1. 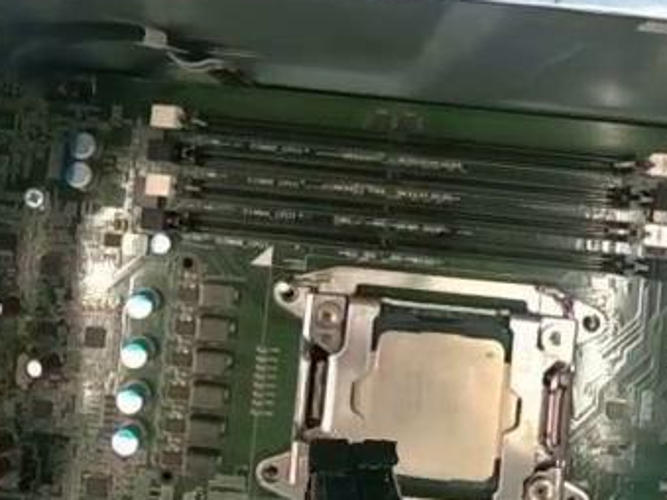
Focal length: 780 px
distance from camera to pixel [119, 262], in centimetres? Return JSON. {"estimate_cm": 24.3}
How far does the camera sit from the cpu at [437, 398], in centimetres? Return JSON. {"estimate_cm": 24.1}
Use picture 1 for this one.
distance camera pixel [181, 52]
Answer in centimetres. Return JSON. {"estimate_cm": 20.7}
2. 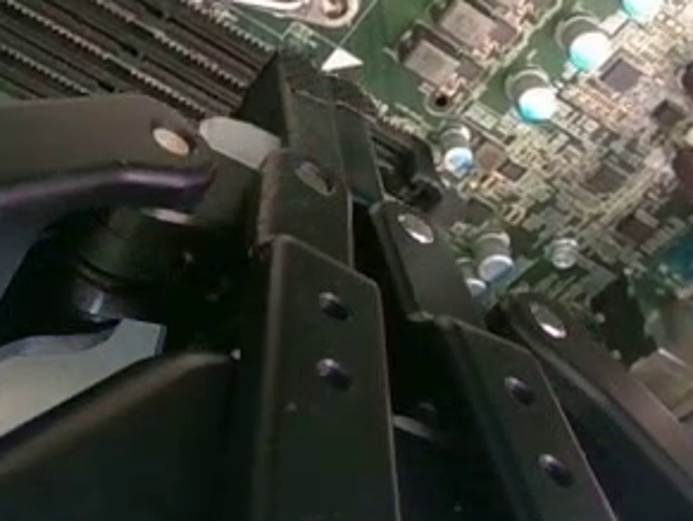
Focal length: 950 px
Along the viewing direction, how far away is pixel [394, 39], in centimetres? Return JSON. {"estimate_cm": 19.1}
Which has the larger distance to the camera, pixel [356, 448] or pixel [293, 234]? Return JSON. {"estimate": "pixel [293, 234]"}
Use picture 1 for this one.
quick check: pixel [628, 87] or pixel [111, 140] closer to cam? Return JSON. {"estimate": "pixel [628, 87]"}
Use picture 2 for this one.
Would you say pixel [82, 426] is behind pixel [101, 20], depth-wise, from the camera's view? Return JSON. {"estimate": false}
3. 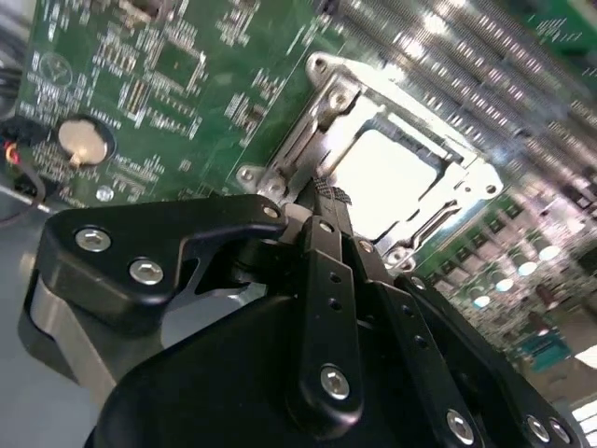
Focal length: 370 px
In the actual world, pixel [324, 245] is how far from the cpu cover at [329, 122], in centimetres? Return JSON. {"estimate_cm": 5.9}
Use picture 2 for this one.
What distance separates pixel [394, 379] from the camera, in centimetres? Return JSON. {"estimate_cm": 10.7}
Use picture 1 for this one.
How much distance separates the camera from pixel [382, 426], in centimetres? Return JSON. {"estimate_cm": 24.1}
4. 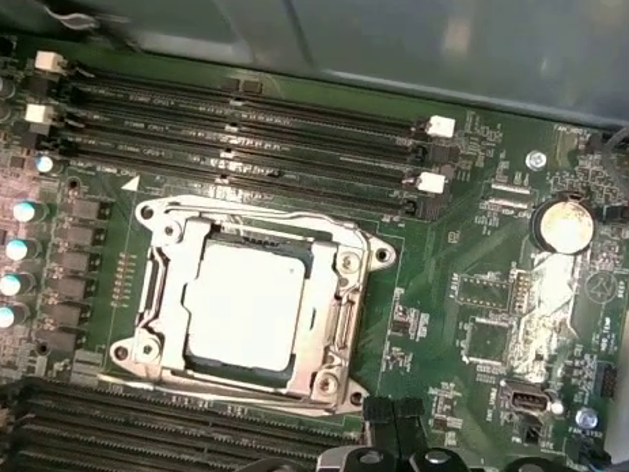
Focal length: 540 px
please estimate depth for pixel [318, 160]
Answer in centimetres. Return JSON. {"estimate_cm": 20.9}
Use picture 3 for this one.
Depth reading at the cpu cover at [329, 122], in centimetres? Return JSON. {"estimate_cm": 14.6}
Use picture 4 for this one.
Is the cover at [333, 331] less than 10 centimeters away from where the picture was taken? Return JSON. {"estimate": false}
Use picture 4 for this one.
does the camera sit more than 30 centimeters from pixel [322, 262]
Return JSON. {"estimate": false}
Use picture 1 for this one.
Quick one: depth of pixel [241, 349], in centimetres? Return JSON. {"estimate_cm": 24.6}
